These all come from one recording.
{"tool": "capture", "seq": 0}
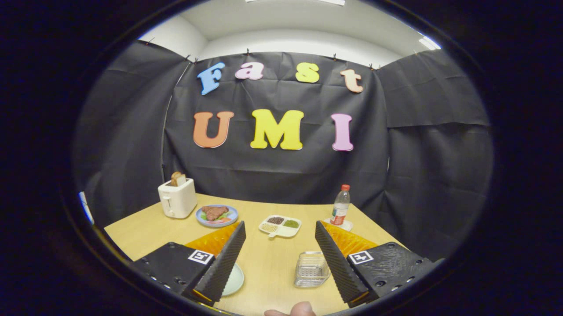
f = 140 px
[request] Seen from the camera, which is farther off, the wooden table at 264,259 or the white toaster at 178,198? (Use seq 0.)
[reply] white toaster
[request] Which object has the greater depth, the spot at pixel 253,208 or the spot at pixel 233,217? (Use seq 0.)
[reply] spot at pixel 253,208
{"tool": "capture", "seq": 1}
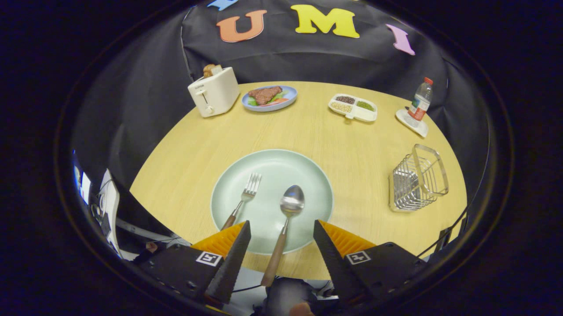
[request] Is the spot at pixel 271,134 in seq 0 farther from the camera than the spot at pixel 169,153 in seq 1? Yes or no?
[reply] yes
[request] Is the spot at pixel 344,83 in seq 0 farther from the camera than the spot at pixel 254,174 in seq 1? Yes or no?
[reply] yes
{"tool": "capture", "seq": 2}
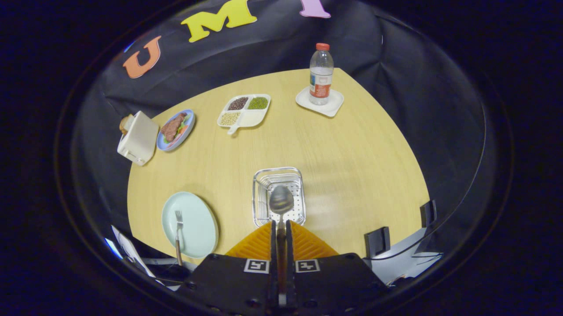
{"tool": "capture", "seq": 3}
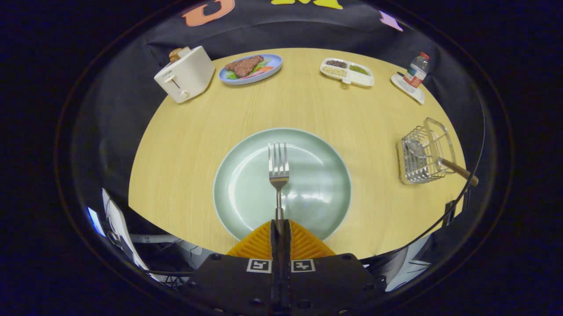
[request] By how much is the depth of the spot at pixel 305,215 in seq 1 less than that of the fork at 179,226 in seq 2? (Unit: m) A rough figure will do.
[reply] 0.05
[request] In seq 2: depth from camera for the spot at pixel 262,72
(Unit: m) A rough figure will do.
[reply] 0.63
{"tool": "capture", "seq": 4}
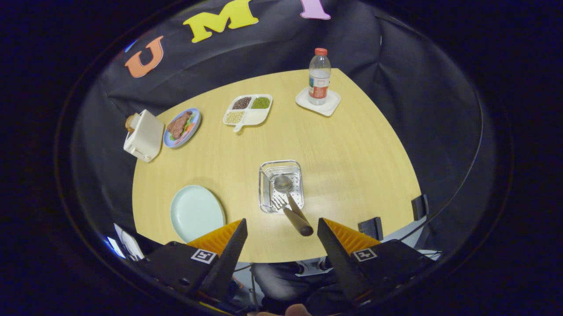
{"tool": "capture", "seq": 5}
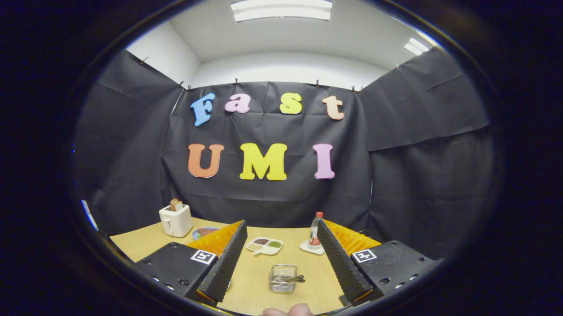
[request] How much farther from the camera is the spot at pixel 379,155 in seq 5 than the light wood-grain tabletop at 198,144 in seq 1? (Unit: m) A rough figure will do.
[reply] 0.62
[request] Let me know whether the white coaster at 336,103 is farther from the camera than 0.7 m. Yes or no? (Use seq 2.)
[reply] no
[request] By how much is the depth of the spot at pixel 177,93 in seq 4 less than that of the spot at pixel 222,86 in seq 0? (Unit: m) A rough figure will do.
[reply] 0.33
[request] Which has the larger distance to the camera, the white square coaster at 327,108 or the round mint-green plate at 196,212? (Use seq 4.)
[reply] white square coaster
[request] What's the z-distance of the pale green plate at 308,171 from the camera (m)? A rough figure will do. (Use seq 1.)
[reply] 0.25
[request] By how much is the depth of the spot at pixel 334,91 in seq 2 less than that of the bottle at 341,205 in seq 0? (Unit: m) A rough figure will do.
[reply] 0.08
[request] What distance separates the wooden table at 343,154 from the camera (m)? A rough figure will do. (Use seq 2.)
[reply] 0.31
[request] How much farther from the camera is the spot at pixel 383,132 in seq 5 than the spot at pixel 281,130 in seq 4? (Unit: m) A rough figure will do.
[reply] 0.52
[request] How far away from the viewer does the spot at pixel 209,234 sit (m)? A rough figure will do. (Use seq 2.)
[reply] 0.25
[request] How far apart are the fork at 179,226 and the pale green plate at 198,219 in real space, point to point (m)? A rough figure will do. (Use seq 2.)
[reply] 0.09
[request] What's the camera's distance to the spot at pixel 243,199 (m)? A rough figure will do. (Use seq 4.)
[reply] 0.33
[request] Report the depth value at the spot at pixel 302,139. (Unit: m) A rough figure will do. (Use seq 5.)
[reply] 1.14
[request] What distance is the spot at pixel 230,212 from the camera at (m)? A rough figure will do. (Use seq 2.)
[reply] 0.28
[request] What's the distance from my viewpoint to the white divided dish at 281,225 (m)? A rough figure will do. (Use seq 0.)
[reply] 0.52
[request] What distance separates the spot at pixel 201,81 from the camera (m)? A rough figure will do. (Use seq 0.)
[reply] 0.88
